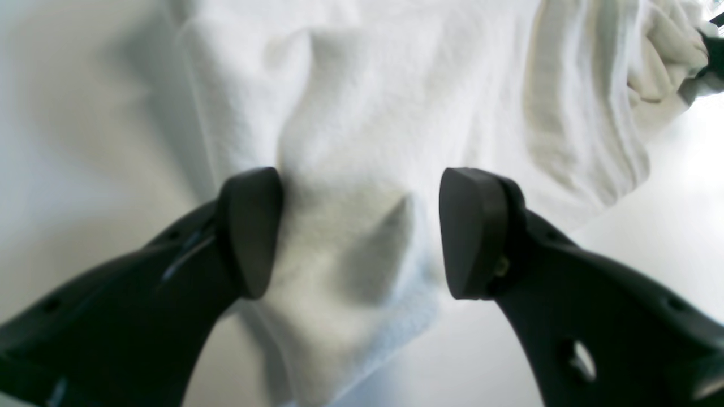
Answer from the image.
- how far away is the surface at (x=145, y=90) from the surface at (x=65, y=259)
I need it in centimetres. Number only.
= 6.1
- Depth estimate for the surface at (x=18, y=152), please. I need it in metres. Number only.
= 0.094
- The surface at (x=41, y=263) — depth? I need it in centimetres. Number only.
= 9.0
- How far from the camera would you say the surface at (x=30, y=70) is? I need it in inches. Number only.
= 3.9
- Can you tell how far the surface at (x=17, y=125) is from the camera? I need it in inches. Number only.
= 3.7
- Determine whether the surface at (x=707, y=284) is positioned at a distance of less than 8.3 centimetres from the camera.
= no
